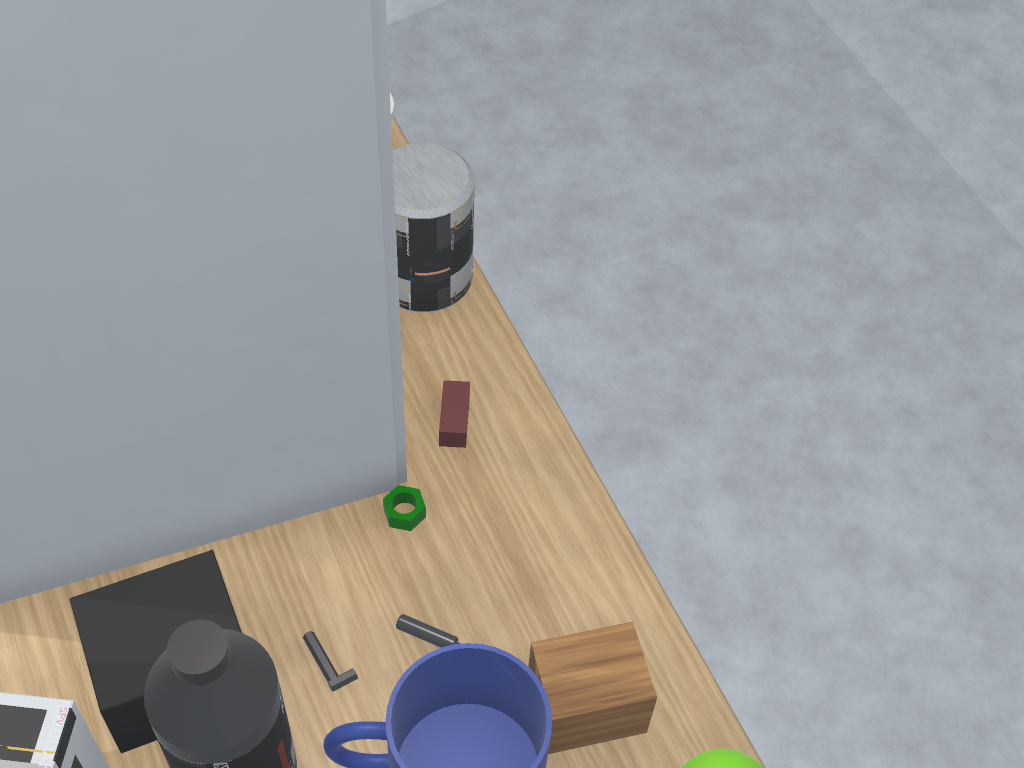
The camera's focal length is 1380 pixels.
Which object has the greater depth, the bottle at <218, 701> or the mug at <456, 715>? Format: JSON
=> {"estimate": "mug"}
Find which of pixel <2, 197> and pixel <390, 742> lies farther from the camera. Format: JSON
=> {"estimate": "pixel <390, 742>"}
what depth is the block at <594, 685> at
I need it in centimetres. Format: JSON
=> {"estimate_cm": 80.9}
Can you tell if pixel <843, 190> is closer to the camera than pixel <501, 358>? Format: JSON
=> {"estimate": false}
